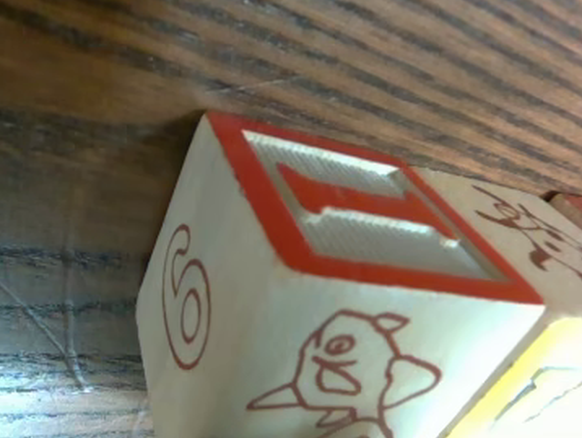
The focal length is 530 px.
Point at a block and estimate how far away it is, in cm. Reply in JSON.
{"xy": [337, 311], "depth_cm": 4.2}
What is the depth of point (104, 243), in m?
0.069
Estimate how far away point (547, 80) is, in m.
0.071
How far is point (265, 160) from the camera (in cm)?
5.6
